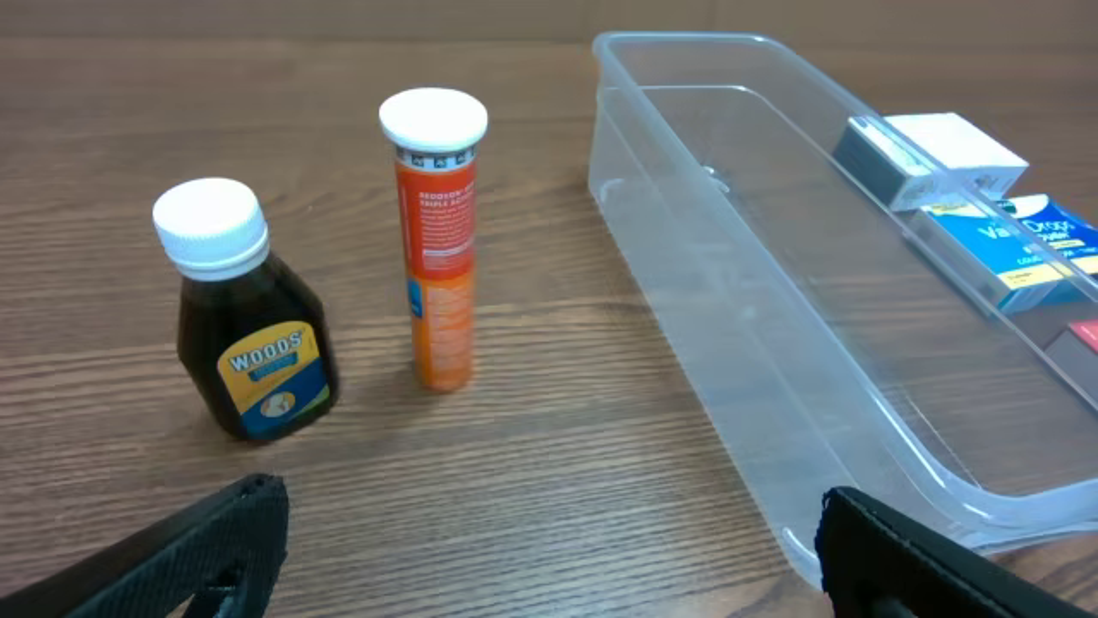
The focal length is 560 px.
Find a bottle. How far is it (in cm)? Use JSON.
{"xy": [253, 345], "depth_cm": 19.8}
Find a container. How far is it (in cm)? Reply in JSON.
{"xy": [932, 393], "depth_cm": 29.1}
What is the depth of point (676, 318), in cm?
29.3
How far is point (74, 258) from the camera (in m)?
0.297
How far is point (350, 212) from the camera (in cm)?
35.0
